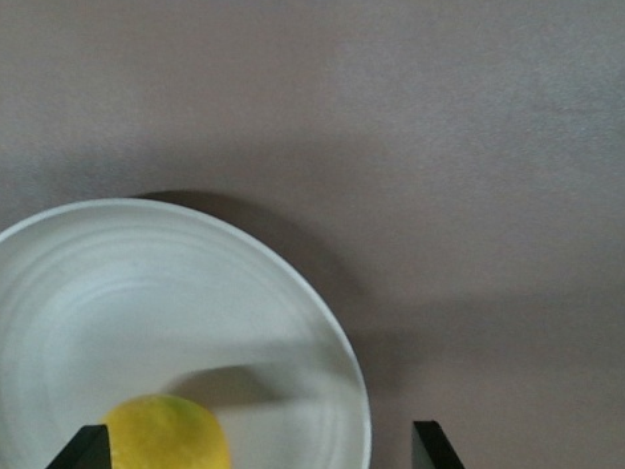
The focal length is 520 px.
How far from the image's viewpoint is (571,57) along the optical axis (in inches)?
8.00

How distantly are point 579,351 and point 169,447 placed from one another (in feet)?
0.571

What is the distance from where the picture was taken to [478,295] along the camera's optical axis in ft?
0.727

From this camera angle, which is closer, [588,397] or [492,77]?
[492,77]

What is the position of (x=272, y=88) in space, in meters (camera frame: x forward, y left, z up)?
(0.212, 0.016, 0.060)

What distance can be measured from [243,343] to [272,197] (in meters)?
0.065

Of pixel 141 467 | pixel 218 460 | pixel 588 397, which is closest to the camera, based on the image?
pixel 141 467

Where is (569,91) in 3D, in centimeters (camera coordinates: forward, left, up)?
(20.5, -10.1, 5.6)

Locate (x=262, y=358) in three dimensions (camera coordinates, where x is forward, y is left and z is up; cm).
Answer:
(22.5, 2.2, -5.4)

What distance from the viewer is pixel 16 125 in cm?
22.0

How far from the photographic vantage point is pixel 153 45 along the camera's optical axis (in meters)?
0.212

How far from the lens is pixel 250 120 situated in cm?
21.5

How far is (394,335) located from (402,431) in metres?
0.047

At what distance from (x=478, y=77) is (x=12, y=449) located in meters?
0.262

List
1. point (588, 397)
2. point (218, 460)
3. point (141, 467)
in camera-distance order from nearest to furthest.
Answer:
point (141, 467) → point (218, 460) → point (588, 397)

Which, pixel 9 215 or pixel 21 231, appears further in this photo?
pixel 9 215

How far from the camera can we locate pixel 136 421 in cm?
19.1

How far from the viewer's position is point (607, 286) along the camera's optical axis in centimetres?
21.7

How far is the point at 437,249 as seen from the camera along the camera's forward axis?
0.219m

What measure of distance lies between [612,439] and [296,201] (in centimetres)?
17.5

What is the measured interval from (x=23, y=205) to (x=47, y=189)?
0.014 meters

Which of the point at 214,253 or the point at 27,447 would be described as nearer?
the point at 214,253

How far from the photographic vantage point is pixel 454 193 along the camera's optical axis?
21.5cm
